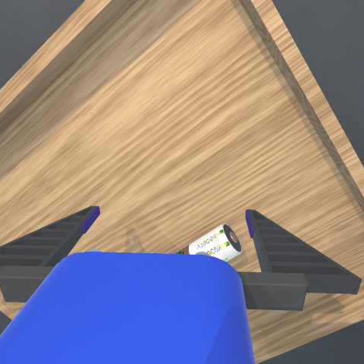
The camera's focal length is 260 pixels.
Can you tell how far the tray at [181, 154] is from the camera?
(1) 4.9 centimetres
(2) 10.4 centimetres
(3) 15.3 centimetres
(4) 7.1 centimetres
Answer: 3
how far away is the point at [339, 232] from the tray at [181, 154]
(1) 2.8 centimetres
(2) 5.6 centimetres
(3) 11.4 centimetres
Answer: 3
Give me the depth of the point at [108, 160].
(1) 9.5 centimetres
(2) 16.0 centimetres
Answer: 2
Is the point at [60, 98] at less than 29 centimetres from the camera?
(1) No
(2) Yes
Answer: 2
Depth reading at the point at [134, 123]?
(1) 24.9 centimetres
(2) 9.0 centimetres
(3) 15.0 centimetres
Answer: 3
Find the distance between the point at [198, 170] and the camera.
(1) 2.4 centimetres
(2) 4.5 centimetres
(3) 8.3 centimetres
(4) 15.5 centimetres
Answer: 4
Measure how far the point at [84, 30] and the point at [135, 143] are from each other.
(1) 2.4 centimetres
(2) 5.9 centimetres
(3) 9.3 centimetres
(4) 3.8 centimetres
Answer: 2
